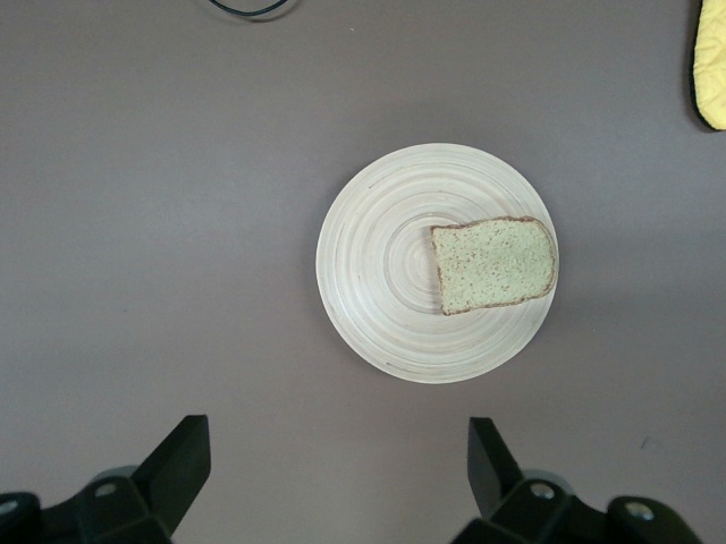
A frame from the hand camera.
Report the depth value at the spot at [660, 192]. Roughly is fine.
roughly 22 inches
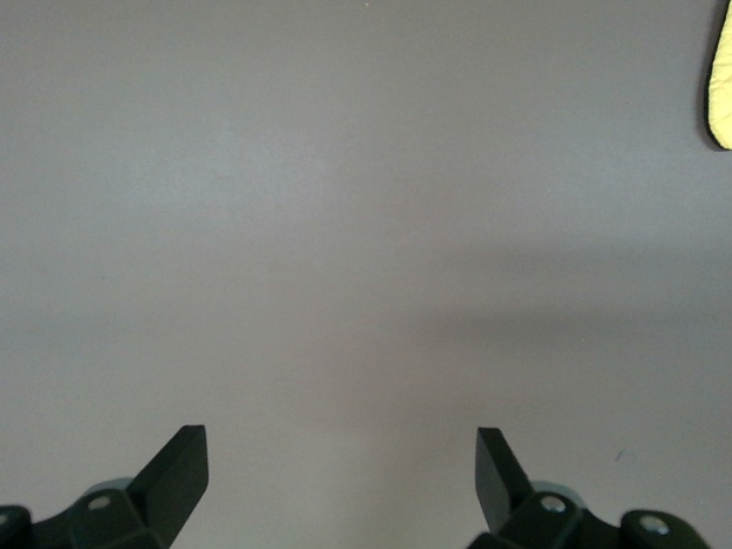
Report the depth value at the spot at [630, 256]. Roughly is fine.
roughly 23 inches
